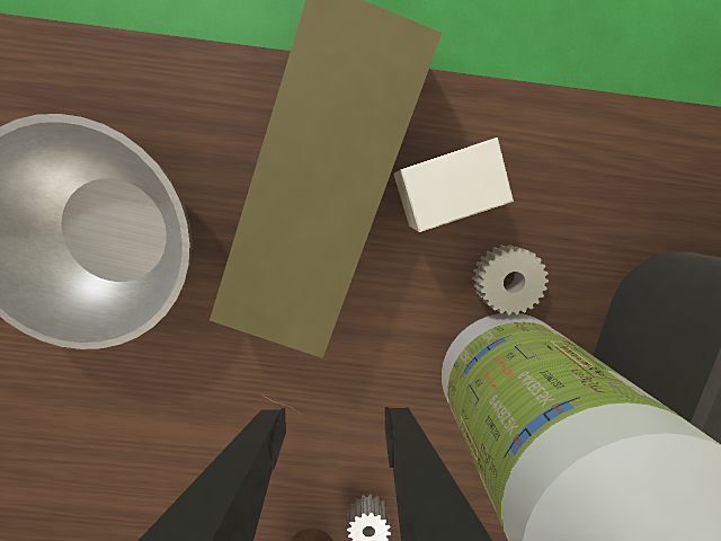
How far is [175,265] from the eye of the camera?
0.589 feet

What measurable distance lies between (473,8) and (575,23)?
0.151ft

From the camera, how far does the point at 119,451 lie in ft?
0.69

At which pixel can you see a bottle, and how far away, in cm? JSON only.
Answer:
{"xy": [576, 441], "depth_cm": 10.5}

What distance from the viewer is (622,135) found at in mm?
182

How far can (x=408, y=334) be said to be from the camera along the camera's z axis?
0.20m

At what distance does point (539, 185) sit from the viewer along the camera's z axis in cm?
18.6

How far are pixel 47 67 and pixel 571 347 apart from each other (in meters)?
0.26

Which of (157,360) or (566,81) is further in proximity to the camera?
(157,360)

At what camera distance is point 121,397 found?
0.21 meters

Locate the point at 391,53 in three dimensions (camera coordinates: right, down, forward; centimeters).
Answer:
(1.2, -8.1, 14.5)

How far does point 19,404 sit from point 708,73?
37.7 centimetres

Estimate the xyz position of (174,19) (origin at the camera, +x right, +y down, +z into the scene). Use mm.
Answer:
(-82, -111, 172)

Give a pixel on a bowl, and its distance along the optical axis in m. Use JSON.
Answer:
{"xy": [86, 233], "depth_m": 0.185}

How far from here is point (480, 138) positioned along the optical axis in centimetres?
18.2

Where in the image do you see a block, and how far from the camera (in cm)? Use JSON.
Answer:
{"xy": [322, 170], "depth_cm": 15.3}

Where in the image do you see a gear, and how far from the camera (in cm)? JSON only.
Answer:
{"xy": [368, 520], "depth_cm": 20.7}

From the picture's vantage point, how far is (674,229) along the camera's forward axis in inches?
7.53

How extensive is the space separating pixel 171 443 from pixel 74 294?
93 millimetres

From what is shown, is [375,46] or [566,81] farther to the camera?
[566,81]
